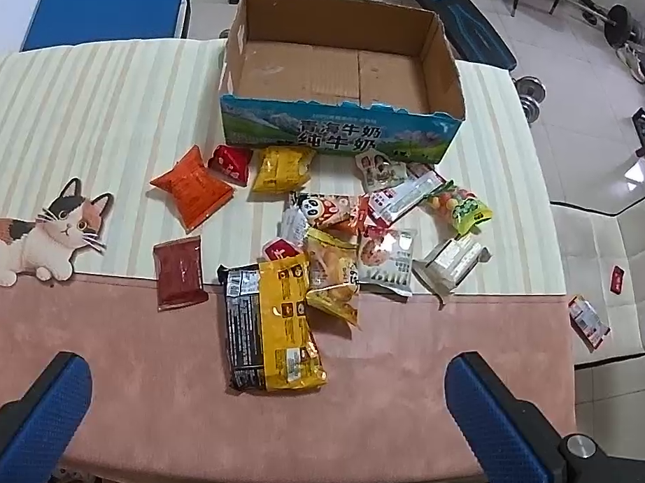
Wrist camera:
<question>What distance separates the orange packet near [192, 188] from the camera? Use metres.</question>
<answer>around 0.590 m</answer>
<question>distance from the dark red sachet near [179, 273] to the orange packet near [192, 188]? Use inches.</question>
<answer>around 4.7 in</answer>
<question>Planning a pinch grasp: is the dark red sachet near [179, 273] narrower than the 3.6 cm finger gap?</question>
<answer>nope</answer>
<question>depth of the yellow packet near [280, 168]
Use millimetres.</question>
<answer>around 598 mm</answer>
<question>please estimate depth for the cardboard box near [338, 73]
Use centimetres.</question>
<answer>around 70.0 cm</answer>
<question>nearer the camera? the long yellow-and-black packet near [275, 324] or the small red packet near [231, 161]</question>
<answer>the long yellow-and-black packet</answer>
